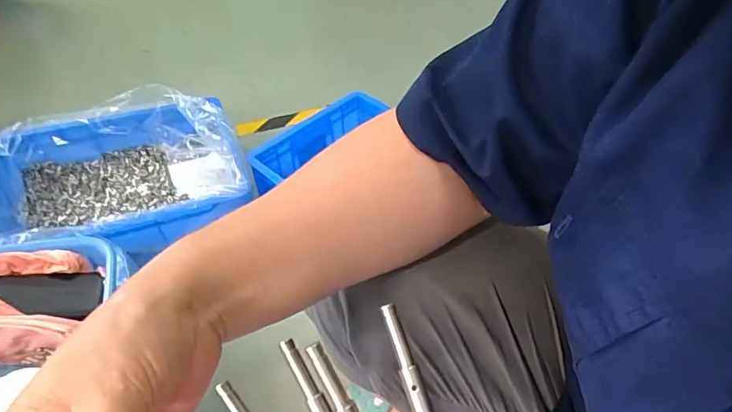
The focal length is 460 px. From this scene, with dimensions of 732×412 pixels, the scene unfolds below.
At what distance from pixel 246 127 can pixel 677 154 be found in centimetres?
100.7

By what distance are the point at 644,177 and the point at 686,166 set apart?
17 millimetres

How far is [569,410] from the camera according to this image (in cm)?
33.2

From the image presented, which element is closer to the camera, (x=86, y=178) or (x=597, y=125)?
(x=597, y=125)

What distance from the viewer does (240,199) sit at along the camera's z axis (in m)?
0.800

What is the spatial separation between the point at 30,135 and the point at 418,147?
35.16 inches

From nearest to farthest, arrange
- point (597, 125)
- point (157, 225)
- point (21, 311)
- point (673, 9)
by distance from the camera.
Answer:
point (673, 9), point (597, 125), point (21, 311), point (157, 225)

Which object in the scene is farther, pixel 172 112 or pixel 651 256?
pixel 172 112

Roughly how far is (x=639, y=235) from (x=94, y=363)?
223 millimetres

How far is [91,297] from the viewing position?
0.600 metres

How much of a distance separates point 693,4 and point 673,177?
0.195 feet

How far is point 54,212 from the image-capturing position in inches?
34.94

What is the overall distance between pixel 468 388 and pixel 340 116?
0.735m

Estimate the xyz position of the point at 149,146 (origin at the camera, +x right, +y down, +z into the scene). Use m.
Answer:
(-0.437, -0.118, 0.971)

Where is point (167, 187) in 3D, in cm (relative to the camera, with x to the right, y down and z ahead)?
(-37.7, -3.3, 90.7)

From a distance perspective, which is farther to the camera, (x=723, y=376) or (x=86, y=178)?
(x=86, y=178)

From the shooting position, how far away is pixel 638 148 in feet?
0.594

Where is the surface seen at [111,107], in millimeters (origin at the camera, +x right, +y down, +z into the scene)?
(-497, -191, 953)

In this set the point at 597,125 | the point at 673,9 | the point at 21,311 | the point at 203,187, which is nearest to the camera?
the point at 673,9

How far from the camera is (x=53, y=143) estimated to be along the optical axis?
91.3cm

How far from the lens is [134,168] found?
0.966m

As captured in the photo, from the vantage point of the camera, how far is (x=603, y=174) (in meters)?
0.196

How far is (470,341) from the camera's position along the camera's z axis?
0.334 metres
